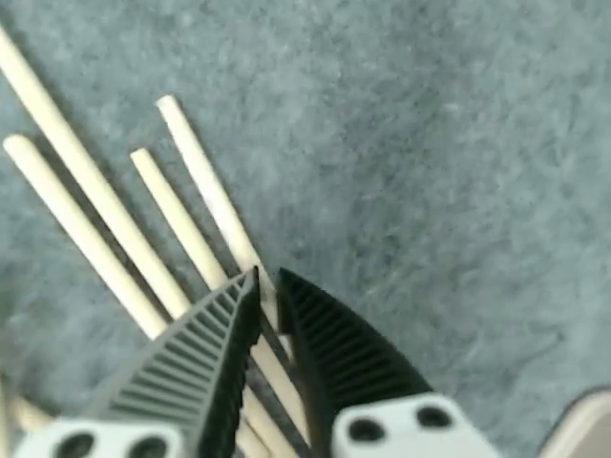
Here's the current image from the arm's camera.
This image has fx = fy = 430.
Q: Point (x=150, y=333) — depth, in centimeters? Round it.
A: Looks like 11 centimeters.
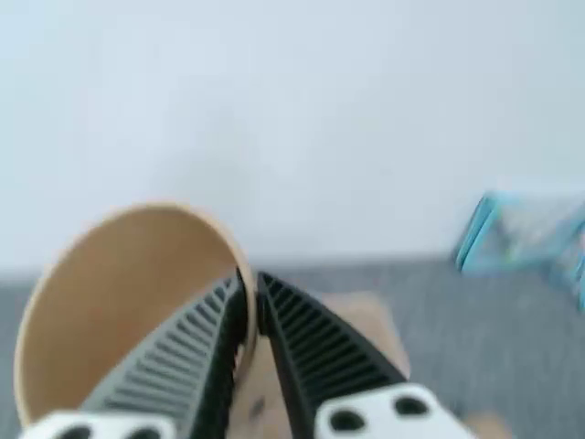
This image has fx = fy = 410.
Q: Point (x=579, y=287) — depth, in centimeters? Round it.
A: Looks like 63 centimeters.
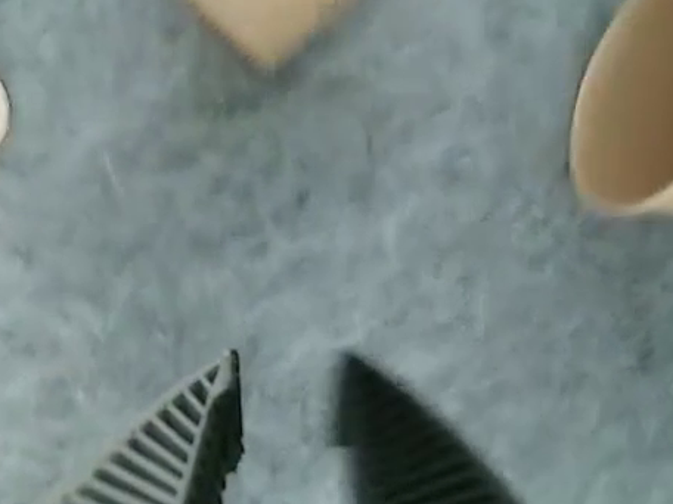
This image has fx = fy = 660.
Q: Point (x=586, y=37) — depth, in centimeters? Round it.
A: Looks like 24 centimeters.
